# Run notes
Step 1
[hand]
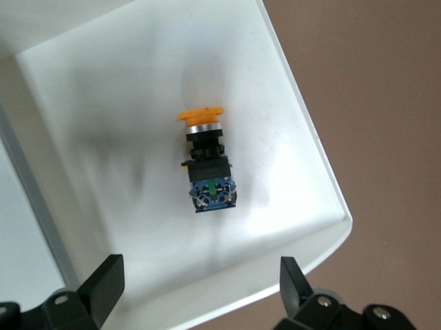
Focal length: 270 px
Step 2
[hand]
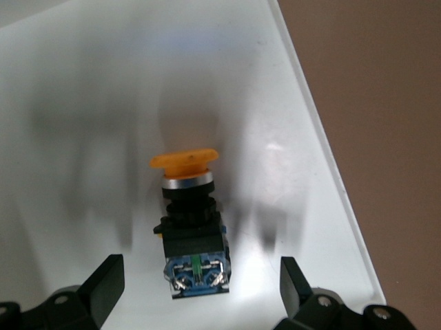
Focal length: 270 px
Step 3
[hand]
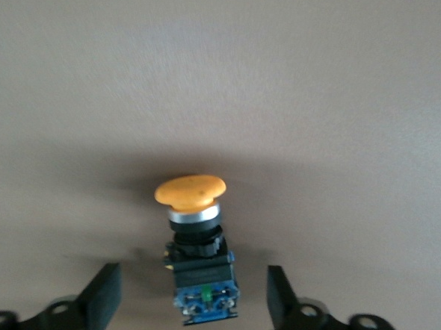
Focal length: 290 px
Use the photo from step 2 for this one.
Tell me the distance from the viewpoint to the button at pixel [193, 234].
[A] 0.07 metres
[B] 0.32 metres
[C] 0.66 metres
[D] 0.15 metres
D
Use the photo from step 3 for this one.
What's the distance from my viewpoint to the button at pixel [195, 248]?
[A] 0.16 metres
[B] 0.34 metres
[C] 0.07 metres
A
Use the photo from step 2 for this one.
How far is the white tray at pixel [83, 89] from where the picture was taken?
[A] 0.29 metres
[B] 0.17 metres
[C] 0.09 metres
B
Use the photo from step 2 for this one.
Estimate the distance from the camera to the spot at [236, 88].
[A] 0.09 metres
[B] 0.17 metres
B
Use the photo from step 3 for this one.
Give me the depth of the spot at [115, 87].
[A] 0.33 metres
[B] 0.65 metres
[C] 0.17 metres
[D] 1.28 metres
C
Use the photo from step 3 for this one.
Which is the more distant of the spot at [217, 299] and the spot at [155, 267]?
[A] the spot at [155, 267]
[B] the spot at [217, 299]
A
